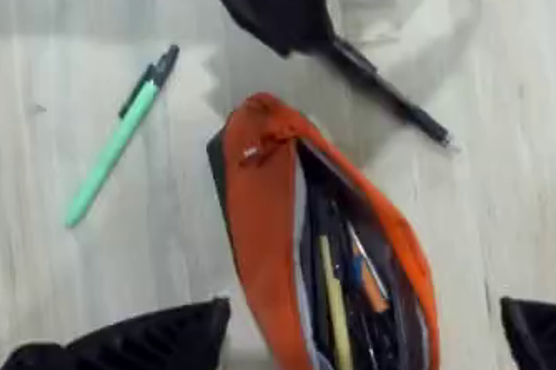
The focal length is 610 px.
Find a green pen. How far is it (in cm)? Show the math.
Position in the image: (155, 75)
Edges: (65, 223), (173, 45)
Size in the image = sqrt((173 - 65)^2 + (223 - 45)^2) = 208 px
Real size ≈ 14.7 cm
Depth = focal length * real size / size in the image = 610 * 14.7 / 208 = 43.1 cm
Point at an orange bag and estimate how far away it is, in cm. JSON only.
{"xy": [270, 150], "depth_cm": 37.7}
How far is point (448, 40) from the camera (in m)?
0.49
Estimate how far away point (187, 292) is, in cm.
43.4
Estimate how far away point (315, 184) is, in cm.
40.6
